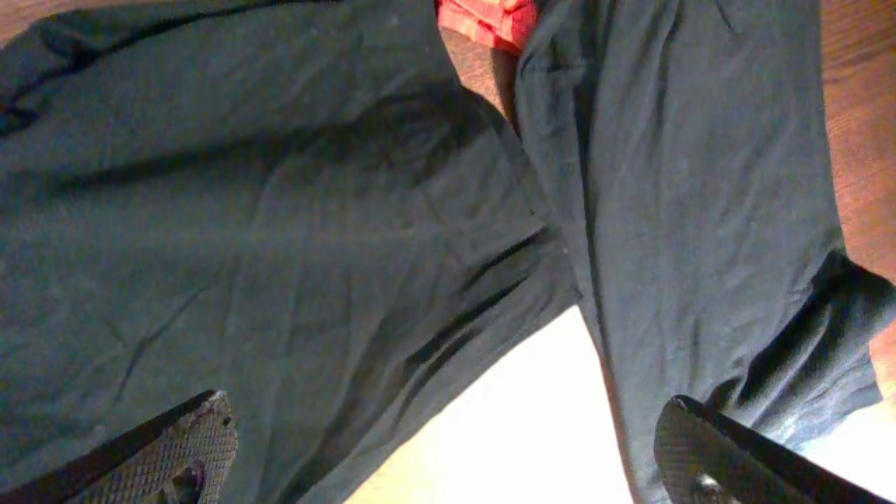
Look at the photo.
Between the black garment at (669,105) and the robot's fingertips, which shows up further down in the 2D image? The robot's fingertips are further down in the 2D image.
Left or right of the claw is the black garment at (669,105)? Right, as far as I can tell.
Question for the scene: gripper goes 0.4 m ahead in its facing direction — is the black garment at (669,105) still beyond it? No.
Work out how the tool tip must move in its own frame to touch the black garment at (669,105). It's 0.147 m right, 0.034 m up and 0.239 m forward.
